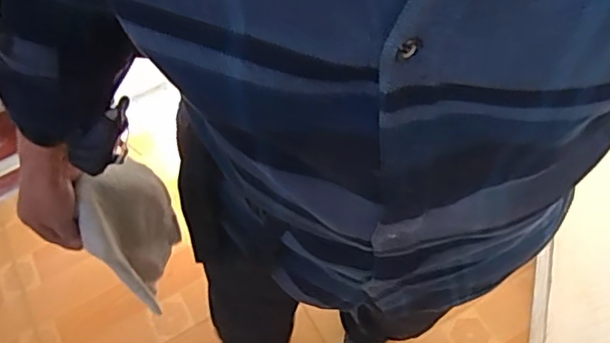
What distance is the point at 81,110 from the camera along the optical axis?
553mm

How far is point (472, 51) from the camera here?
23.2 cm

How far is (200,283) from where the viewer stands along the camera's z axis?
55.98 inches

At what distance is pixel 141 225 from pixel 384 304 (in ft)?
1.182

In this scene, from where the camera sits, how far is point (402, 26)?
0.703 feet

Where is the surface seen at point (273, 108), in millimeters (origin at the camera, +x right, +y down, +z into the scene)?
(-15, -31, 281)

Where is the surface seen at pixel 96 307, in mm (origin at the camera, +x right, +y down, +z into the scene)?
(-534, 350, 1473)

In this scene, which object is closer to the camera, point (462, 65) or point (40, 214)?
point (462, 65)

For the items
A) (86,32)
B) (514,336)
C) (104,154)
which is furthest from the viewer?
(514,336)

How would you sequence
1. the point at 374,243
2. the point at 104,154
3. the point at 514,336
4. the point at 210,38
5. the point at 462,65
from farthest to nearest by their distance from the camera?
the point at 514,336, the point at 104,154, the point at 374,243, the point at 210,38, the point at 462,65

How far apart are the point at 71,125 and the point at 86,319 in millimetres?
1043

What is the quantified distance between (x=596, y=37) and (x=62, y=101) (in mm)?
469

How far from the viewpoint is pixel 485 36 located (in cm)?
22.6

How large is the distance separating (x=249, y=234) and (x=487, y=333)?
1020 millimetres

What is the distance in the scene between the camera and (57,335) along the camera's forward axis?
4.745 ft

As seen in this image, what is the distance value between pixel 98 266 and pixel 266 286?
1.005 metres

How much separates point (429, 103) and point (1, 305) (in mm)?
1538

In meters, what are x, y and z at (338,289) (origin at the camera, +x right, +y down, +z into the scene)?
(0.032, 0.112, 0.543)

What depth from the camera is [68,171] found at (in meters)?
0.625

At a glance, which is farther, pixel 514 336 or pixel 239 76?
pixel 514 336

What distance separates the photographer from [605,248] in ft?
3.736

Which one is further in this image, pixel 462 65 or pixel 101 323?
pixel 101 323

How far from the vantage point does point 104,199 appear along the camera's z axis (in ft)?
2.204
